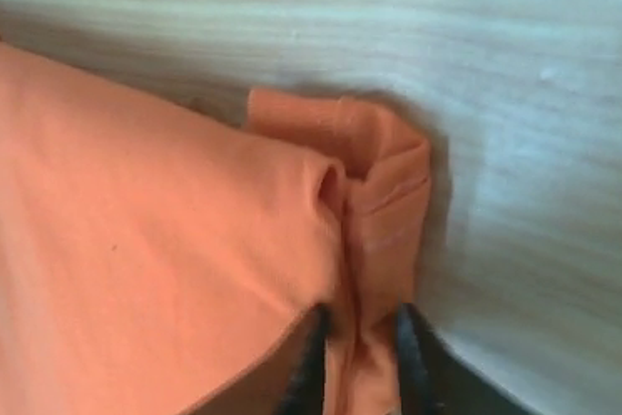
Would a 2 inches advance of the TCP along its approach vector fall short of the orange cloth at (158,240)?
no
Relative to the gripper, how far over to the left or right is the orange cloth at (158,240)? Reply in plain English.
Centering the tool tip on the orange cloth at (158,240) calls for a sideways translation of 2.1 inches left.
